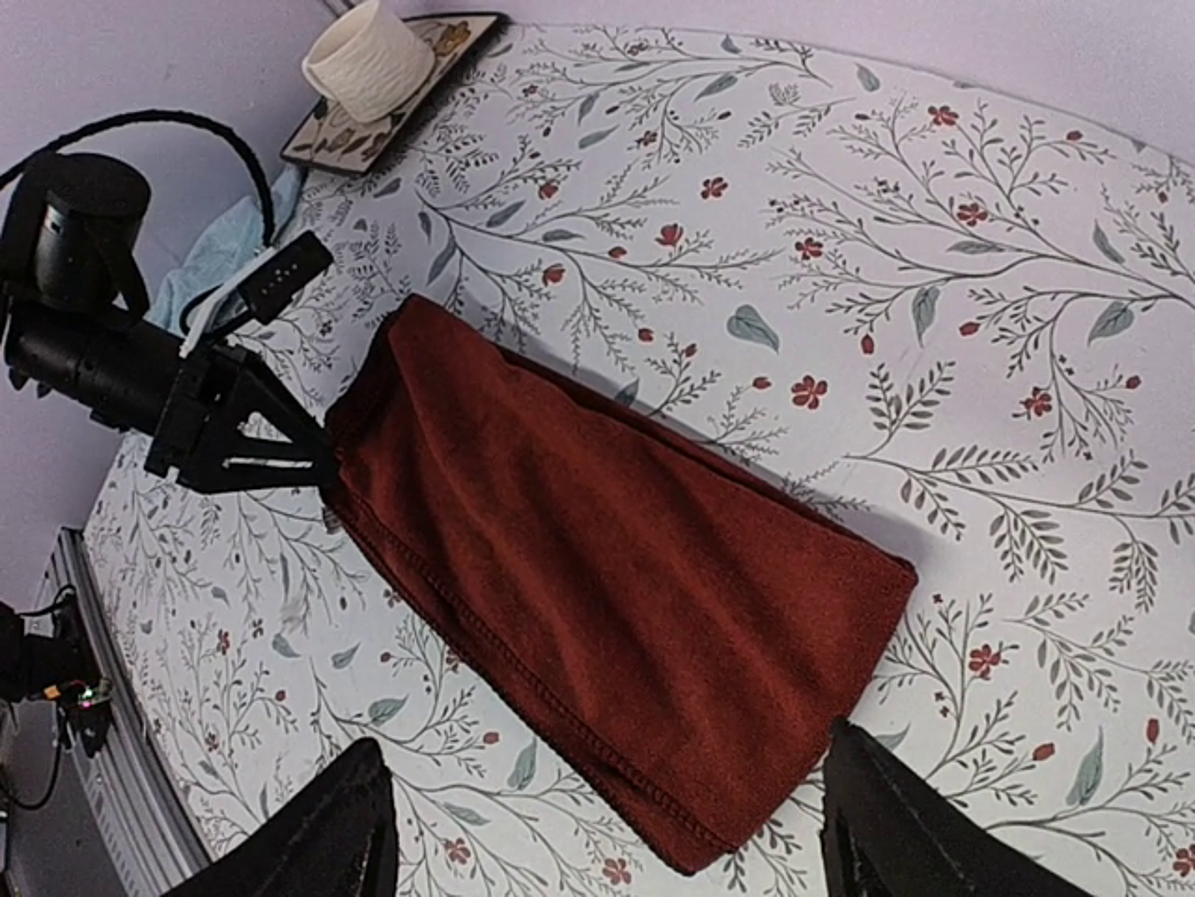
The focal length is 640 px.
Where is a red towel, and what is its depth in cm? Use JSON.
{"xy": [674, 621], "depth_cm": 26.2}
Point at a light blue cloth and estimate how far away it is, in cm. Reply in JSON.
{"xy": [226, 247], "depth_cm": 55.5}
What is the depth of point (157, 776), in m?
0.390
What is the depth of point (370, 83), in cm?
48.3
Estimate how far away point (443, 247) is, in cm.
42.7
